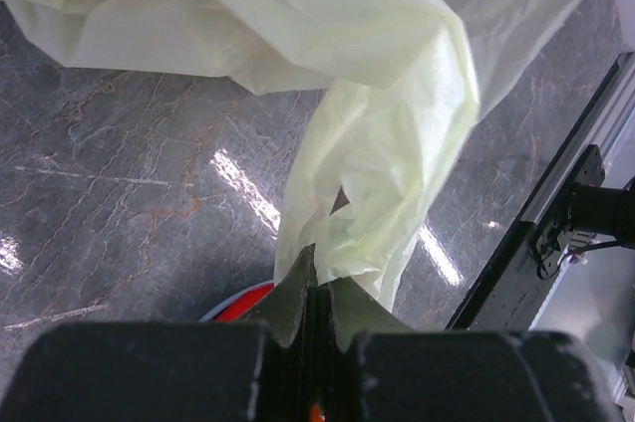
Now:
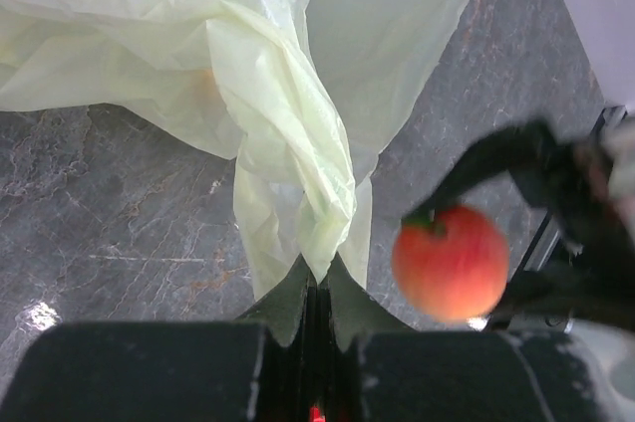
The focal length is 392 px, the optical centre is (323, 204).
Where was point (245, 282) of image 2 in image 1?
[219, 212]
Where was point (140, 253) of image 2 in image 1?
[85, 168]
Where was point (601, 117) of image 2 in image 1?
[616, 63]
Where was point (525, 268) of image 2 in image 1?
[522, 218]
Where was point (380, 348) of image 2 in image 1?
on the gripper
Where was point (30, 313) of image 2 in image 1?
out of view
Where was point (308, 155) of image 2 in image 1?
moved
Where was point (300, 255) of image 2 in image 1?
moved
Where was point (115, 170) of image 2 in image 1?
[47, 57]
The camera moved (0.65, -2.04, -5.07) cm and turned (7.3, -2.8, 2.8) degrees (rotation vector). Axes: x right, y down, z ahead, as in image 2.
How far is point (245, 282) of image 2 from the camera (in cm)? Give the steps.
In image 1: (219, 212)
Lens distortion: small
With the camera's turn undone = (219, 212) rotated by (-7.3, 2.8, -2.8) degrees = (240, 267)
Parallax in y = 267 - 282 = -15 px
Pixels from centre = 267 - 204 = 63 px
Depth = (focal length * move down - pixels from centre * move ahead) / parallax = (392 * (-2.04) - 63 * (-5.07)) / (-15) = (-799.68 - (-319.41)) / (-15) = -480.27 / (-15) = 32.0 cm
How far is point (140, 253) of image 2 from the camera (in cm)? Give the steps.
In image 1: (85, 168)
Lens distortion: small
With the camera's turn undone = (85, 168) rotated by (-7.3, 2.8, -2.8) degrees = (111, 229)
Parallax in x = 111 - 140 = -29 px
Pixels from centre = 111 - 323 = -212 px
Depth = (focal length * move right - pixels from centre * move ahead) / parallax = (392 * 0.65 - (-212) * (-5.07)) / (-29) = (254.8 - 1074.84) / (-29) = -820.04 / (-29) = 28.3 cm
